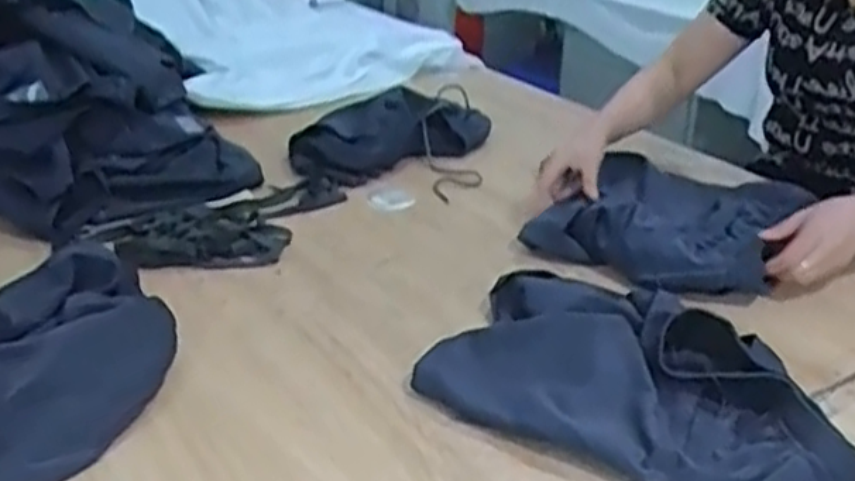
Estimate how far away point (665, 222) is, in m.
1.11
